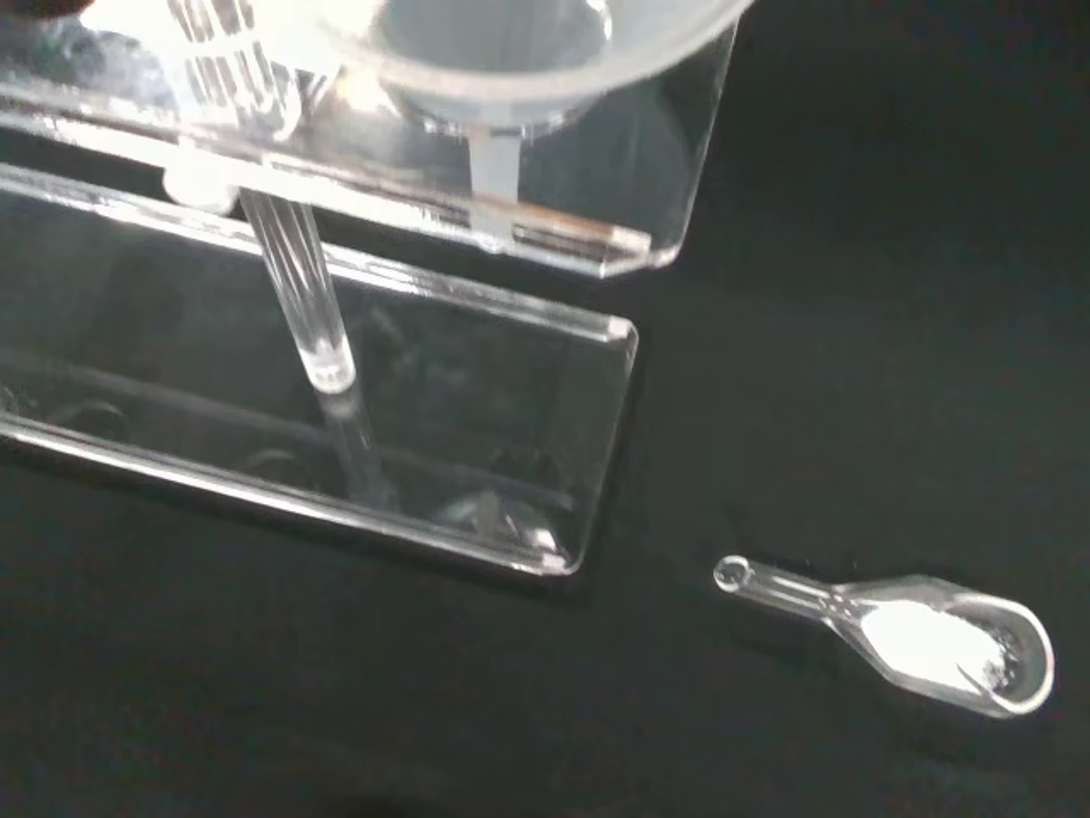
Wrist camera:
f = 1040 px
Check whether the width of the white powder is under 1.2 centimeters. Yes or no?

no

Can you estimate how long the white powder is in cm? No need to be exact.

5

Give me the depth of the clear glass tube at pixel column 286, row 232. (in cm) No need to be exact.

28

